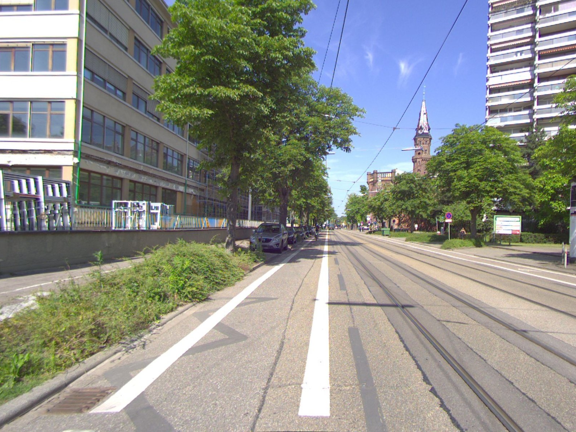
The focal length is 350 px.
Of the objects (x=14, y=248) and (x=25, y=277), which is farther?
(x=14, y=248)

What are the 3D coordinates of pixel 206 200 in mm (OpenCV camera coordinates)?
(-11317, -2083, 49560)

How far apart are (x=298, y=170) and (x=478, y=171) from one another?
1460 cm

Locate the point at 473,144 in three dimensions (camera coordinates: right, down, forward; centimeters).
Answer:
(1619, -598, 3046)

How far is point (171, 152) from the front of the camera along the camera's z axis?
38244mm

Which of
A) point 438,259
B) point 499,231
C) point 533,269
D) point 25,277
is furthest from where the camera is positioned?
point 499,231

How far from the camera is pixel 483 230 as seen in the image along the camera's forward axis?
39.1 metres

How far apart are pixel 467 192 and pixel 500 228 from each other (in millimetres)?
13402

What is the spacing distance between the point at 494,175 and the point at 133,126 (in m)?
30.6

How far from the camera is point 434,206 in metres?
57.7

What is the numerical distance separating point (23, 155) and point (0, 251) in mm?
19048

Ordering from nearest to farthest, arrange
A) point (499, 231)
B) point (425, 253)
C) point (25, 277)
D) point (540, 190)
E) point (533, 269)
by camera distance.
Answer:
1. point (25, 277)
2. point (533, 269)
3. point (425, 253)
4. point (540, 190)
5. point (499, 231)

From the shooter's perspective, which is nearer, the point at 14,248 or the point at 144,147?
the point at 14,248

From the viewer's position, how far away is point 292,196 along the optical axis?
36.6 m

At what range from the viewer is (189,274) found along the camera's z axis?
25.3 feet

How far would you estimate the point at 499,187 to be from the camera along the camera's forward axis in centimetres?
2870

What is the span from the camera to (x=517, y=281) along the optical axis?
9.46m

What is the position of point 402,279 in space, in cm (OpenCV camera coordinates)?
(301, 161, 918)

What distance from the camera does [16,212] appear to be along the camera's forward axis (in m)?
10.9

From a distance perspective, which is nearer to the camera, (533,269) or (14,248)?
(14,248)

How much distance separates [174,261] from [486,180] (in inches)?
1126

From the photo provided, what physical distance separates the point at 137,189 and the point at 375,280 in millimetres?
31863

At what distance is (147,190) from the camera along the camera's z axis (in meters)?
33.7
